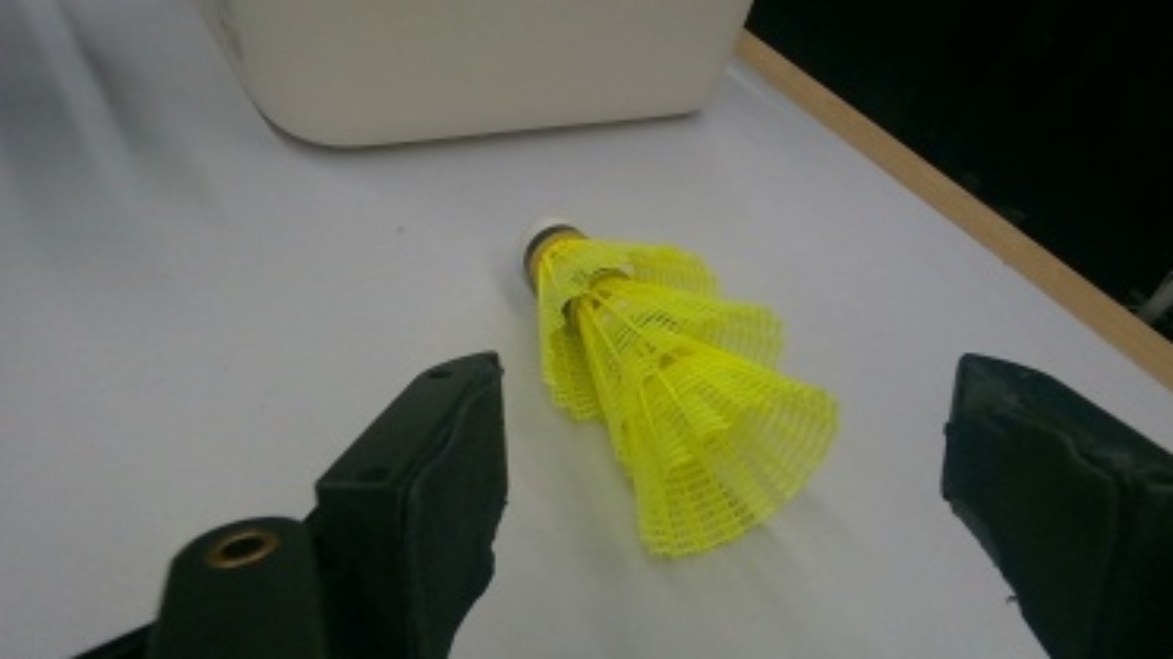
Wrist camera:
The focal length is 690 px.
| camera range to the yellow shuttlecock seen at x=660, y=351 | 196 millimeters. |
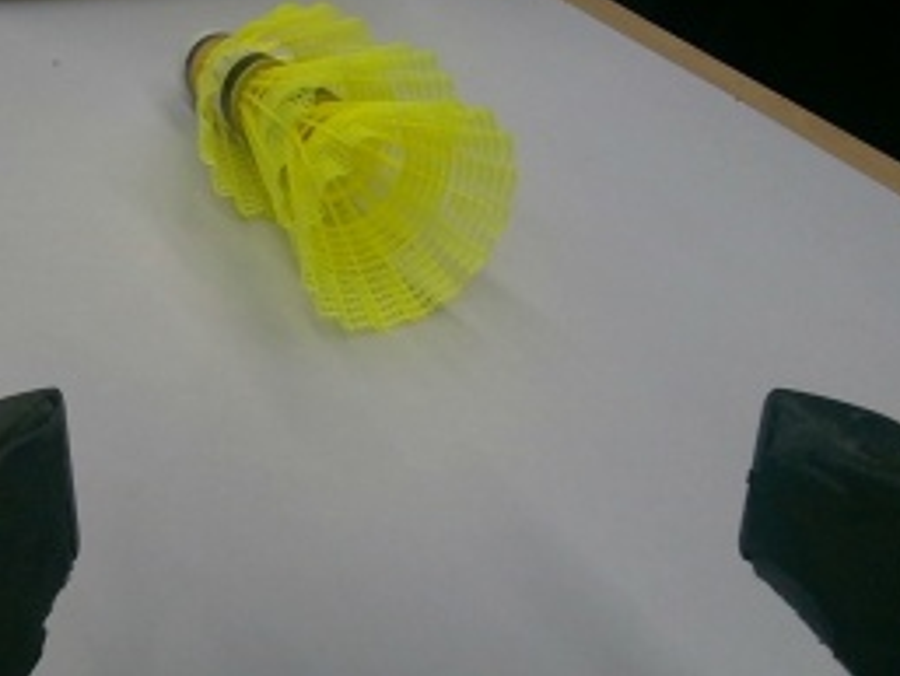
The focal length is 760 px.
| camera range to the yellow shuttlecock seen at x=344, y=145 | 194 millimeters. |
